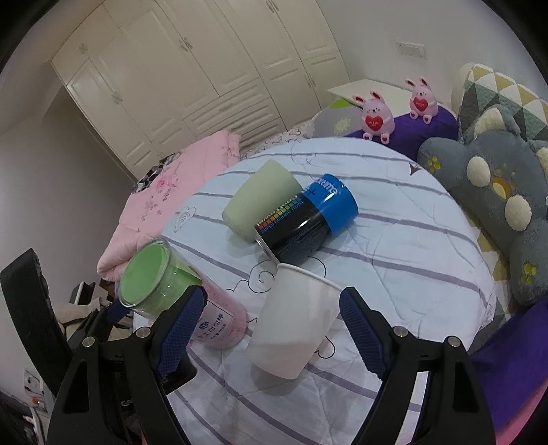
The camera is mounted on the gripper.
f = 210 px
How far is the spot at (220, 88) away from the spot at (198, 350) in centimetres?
186.6
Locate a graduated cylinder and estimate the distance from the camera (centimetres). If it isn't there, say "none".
none
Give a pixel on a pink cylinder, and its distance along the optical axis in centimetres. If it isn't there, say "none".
(223, 322), 18.7 cm
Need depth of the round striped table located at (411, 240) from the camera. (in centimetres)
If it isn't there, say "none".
19.4
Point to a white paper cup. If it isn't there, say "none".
(291, 322)
